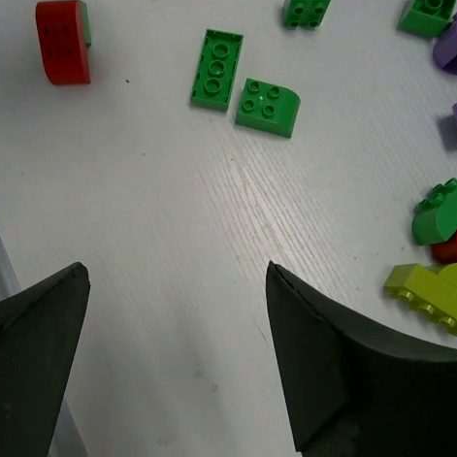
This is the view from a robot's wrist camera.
To fit around the green lego at (221,48), the fingers should spread 3.1 centimetres.
Of the green lego at (221,48) and the green brick at (451,202), the camera is closer to the green brick.
The distance of the green lego at (221,48) from the green brick at (451,202) is about 21.3 centimetres.
